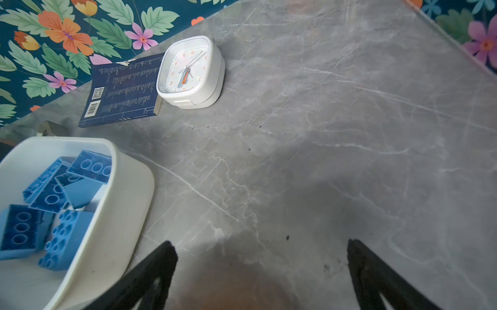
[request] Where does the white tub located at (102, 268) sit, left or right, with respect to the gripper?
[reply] left
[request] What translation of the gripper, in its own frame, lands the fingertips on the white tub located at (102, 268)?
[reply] 14.9 cm left, 8.2 cm down and 4.0 cm forward
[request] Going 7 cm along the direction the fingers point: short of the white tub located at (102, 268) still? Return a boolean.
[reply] false
